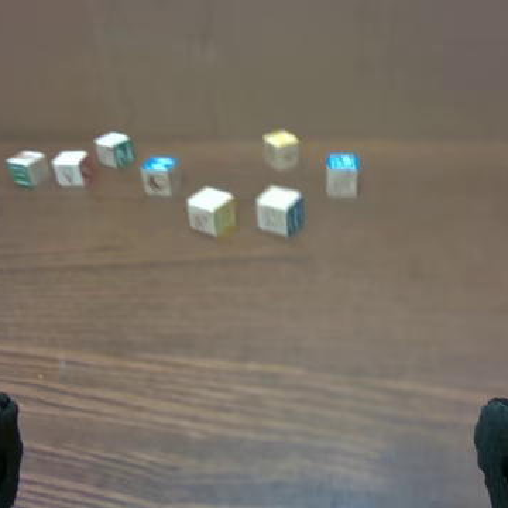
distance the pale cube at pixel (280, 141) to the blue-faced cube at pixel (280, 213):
13.0 centimetres.
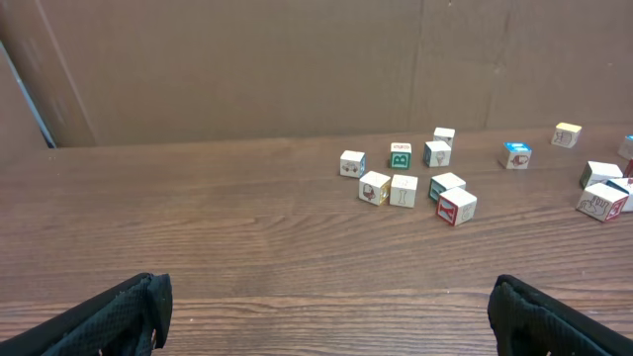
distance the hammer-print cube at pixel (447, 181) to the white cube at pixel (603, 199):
16.4 centimetres.
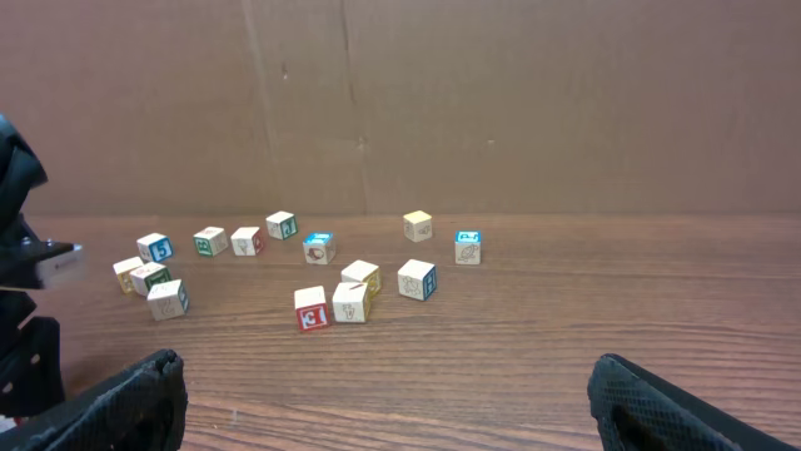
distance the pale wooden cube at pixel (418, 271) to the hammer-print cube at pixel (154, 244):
36.4 centimetres.
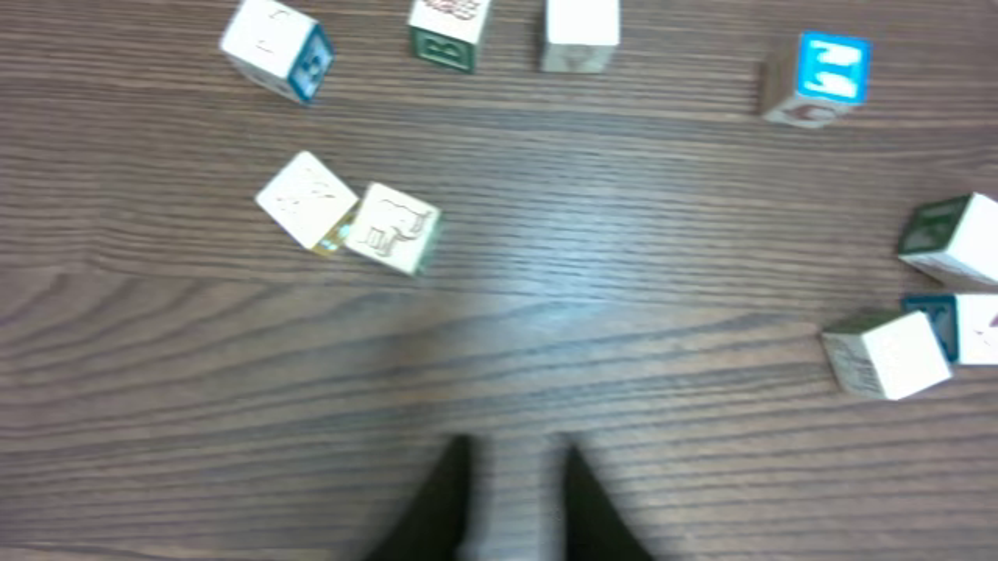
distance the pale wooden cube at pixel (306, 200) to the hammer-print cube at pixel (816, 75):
22.3 centimetres.
